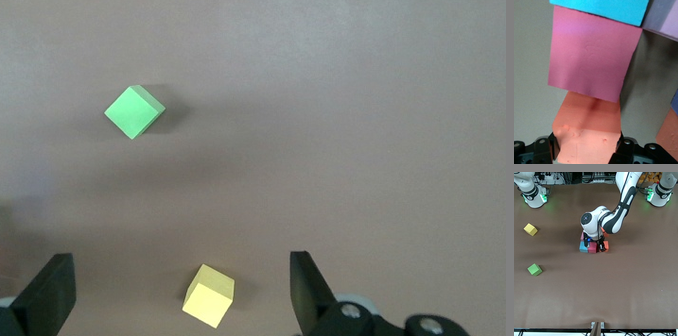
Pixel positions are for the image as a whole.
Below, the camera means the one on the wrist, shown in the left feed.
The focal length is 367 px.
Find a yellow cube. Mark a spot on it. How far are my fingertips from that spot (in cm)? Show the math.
Where the fingertips would meet: at (183, 257), depth ≈ 16.4 cm
Yellow cube: at (209, 295), depth ≈ 59.1 cm
Ahead = object depth - fingertip depth = 59.1 - 16.4 = 42.7 cm
Right of the fingertips ≈ 1.4 cm
Down from the fingertips ≈ 21.8 cm
Straight-line distance = √(ahead² + right² + down²) = √(42.7² + 1.4² + 21.8²) = 48.0 cm
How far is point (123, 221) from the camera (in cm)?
64.5
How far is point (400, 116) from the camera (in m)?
0.57
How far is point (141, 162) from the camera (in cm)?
62.5
